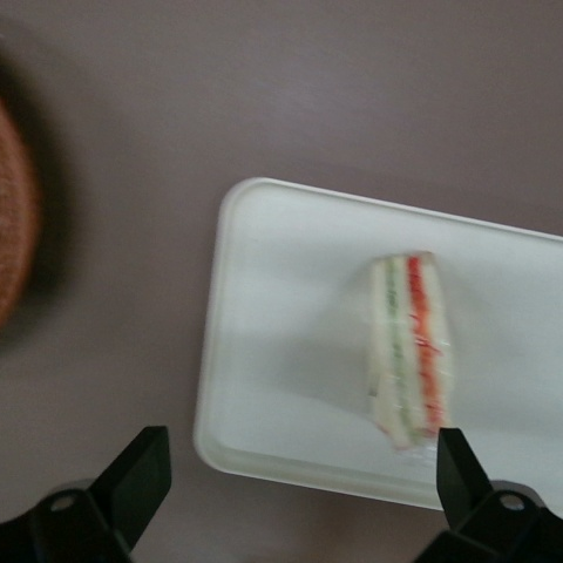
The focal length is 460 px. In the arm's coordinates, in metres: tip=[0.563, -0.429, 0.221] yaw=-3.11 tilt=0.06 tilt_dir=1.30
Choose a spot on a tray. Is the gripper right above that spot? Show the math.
Tray: pixel (313, 283)
Spot straight below the gripper: (329, 291)
Error right in the picture ≈ -0.013 m
Error up in the picture ≈ 0.007 m
Picture right, in the arm's axes = (cos(yaw), sin(yaw)) = (cos(-3.11), sin(-3.11)) = (-1.000, -0.032)
Picture up, in the arm's axes = (-sin(yaw), cos(yaw)) = (0.032, -1.000)
Move = error right × picture right + error up × picture up = -0.013 × (-1.000, -0.032) + 0.007 × (0.032, -1.000) = (0.013, -0.007) m
Target = tip + move = (0.563, -0.429) + (0.013, -0.007) = (0.576, -0.436) m
Length of the move = √(0.013² + (-0.007)²) = 0.015 m
Lined up (within 0.02 m)? 0.015 < 0.02, so yes
